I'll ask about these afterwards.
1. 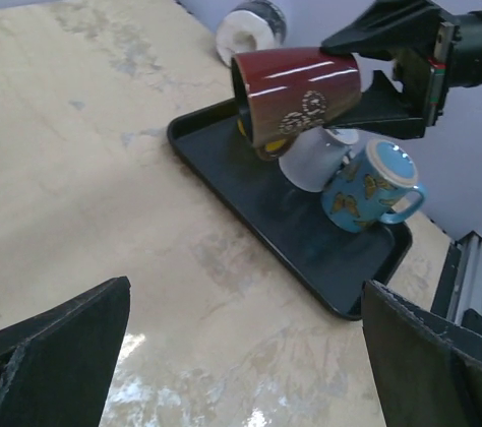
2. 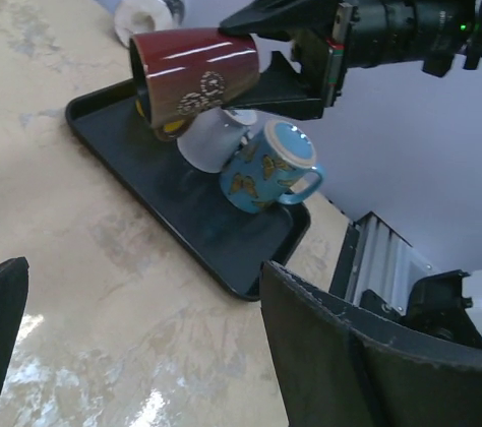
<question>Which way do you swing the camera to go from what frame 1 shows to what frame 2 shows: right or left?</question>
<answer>right</answer>
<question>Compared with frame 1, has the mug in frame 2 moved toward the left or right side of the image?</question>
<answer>left</answer>
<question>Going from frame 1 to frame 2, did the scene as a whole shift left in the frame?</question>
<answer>yes</answer>
